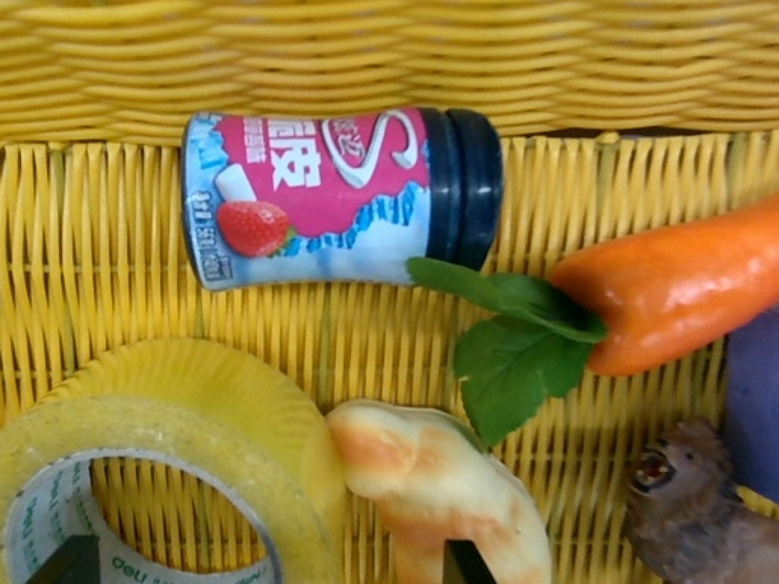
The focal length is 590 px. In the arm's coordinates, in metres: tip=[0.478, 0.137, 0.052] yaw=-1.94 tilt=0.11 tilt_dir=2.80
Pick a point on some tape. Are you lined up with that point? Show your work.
Tape: pixel (198, 406)
Spot straight below the gripper: (276, 552)
Error right in the picture ≈ -0.019 m
Error up in the picture ≈ 0.044 m
Picture right, in the arm's axes = (cos(yaw), sin(yaw)) = (cos(-1.94), sin(-1.94)) = (-0.361, -0.933)
Picture up, in the arm's axes = (-sin(yaw), cos(yaw)) = (0.933, -0.361)
Move = error right × picture right + error up × picture up = -0.019 × (-0.361, -0.933) + 0.044 × (0.933, -0.361) = (0.048, 0.002) m
New position = tip + move = (0.478, 0.137) + (0.048, 0.002) = (0.526, 0.139) m
Distance to move = √(0.048² + 0.002²) = 0.048 m
Lined up (within 0.02 m)? 0.048 ≥ 0.02, so no
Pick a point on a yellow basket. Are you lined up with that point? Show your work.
Yellow basket: pixel (3, 126)
Spot straight below the gripper: (276, 552)
Error right in the picture ≈ -0.079 m
Error up in the picture ≈ 0.118 m
Picture right, in the arm's axes = (cos(yaw), sin(yaw)) = (cos(-1.94), sin(-1.94)) = (-0.361, -0.933)
Picture up, in the arm's axes = (-sin(yaw), cos(yaw)) = (0.933, -0.361)
Move = error right × picture right + error up × picture up = -0.079 × (-0.361, -0.933) + 0.118 × (0.933, -0.361) = (0.139, 0.031) m
New position = tip + move = (0.478, 0.137) + (0.139, 0.031) = (0.617, 0.168) m
Distance to move = √(0.139² + 0.031²) = 0.142 m
Lined up (within 0.02 m)? 0.142 ≥ 0.02, so no
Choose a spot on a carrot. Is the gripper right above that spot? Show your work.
Carrot: pixel (669, 288)
Spot straight below the gripper: (276, 552)
Error right in the picture ≈ 0.109 m
Error up in the picture ≈ 0.071 m
Picture right, in the arm's axes = (cos(yaw), sin(yaw)) = (cos(-1.94), sin(-1.94)) = (-0.361, -0.933)
Picture up, in the arm's axes = (-sin(yaw), cos(yaw)) = (0.933, -0.361)
Move = error right × picture right + error up × picture up = 0.109 × (-0.361, -0.933) + 0.071 × (0.933, -0.361) = (0.027, -0.127) m
New position = tip + move = (0.478, 0.137) + (0.027, -0.127) = (0.505, 0.010) m
Distance to move = √(0.027² + (-0.127)²) = 0.130 m
Lined up (within 0.02 m)? 0.130 ≥ 0.02, so no
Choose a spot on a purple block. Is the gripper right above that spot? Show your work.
Purple block: pixel (760, 401)
Spot straight below the gripper: (276, 552)
Error right in the picture ≈ 0.157 m
Error up in the picture ≈ 0.031 m
Picture right, in the arm's axes = (cos(yaw), sin(yaw)) = (cos(-1.94), sin(-1.94)) = (-0.361, -0.933)
Picture up, in the arm's axes = (-sin(yaw), cos(yaw)) = (0.933, -0.361)
Move = error right × picture right + error up × picture up = 0.157 × (-0.361, -0.933) + 0.031 × (0.933, -0.361) = (-0.028, -0.158) m
New position = tip + move = (0.478, 0.137) + (-0.028, -0.158) = (0.450, -0.021) m
Distance to move = √((-0.028)² + (-0.158)²) = 0.160 m
Lined up (within 0.02 m)? 0.160 ≥ 0.02, so no
